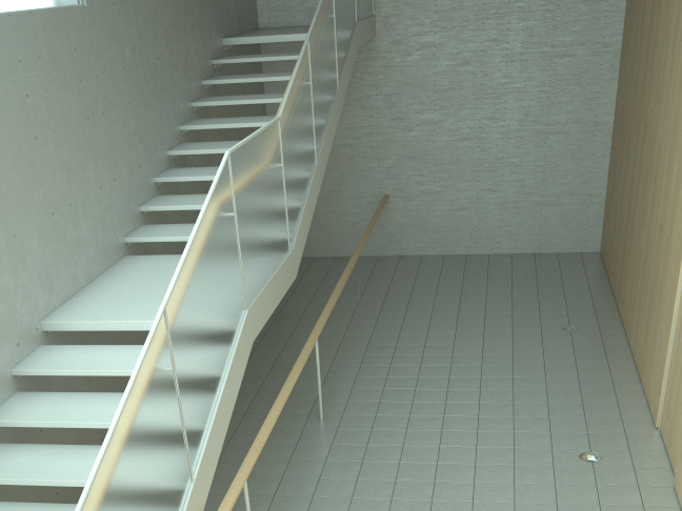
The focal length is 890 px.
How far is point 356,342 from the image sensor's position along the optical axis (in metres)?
10.5

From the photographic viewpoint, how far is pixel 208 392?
5497 millimetres

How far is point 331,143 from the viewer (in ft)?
32.3

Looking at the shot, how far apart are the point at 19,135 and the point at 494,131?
801 cm

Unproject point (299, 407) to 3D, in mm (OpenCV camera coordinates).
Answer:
(-408, 1430, 8845)

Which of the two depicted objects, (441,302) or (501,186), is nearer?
(441,302)

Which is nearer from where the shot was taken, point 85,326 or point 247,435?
point 85,326

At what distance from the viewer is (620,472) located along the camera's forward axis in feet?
23.6

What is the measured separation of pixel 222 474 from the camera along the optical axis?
24.7 feet

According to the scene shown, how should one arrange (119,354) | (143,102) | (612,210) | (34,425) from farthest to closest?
(612,210) > (143,102) > (119,354) > (34,425)

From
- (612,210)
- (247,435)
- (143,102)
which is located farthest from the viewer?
(612,210)

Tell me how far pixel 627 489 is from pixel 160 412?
13.3ft

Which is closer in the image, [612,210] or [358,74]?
[612,210]

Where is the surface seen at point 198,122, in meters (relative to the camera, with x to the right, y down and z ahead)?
(-1.48, -1.29, 10.23)

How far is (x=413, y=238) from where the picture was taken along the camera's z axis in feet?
45.7

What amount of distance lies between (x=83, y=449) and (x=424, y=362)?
4.92 m

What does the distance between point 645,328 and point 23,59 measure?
5.89m

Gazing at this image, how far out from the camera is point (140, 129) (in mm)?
8971

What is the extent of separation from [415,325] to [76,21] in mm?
4992

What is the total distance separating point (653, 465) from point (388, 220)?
7224 millimetres

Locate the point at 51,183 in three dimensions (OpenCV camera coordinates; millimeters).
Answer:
(-2130, -496, 7088)

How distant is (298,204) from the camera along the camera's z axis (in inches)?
326

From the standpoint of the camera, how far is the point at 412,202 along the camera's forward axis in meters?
13.8
